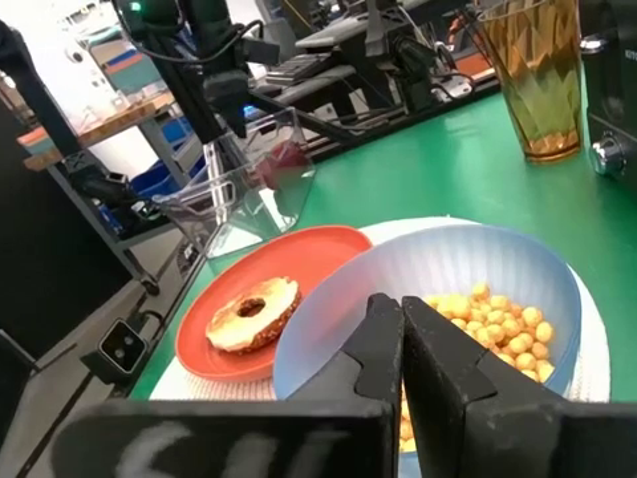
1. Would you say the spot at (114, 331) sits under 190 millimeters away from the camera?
No.
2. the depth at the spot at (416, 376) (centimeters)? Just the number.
8.5
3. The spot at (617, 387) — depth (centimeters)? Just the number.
22.5
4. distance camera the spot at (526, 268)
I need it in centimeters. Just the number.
26.0
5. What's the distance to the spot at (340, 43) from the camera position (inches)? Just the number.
50.4
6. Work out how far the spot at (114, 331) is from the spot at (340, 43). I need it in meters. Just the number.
1.095
